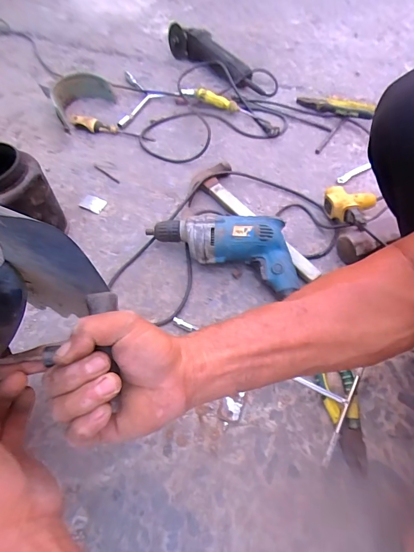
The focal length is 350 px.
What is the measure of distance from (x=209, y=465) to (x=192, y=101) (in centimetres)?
80.4

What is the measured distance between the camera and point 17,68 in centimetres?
105.0

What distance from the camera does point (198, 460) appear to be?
48.5cm

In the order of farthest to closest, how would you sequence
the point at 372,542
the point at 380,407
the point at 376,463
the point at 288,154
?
the point at 288,154, the point at 380,407, the point at 376,463, the point at 372,542

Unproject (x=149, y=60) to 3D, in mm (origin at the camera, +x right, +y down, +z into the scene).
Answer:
(-174, -655, 1075)

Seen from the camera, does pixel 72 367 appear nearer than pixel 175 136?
Yes

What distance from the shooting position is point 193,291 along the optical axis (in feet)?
2.06

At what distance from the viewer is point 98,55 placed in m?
1.08

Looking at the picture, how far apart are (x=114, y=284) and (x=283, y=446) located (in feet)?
1.25

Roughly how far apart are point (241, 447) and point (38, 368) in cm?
31.8

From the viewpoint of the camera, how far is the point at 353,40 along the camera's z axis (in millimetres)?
1111

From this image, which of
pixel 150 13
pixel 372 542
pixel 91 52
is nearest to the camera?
pixel 372 542

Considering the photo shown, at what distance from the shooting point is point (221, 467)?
47.8 centimetres

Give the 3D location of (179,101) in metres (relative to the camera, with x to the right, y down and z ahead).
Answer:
(-0.071, -0.451, 0.915)

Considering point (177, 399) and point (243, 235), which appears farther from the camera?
point (243, 235)

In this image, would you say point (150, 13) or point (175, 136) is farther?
point (150, 13)

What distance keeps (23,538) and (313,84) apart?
1087 millimetres

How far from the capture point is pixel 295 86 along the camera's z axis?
0.95m

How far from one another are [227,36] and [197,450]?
3.874 ft

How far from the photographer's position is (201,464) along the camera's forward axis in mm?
481

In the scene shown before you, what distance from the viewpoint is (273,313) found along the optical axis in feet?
1.03

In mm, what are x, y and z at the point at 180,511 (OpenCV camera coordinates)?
(-34, 302, 454)

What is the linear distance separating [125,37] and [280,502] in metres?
1.32
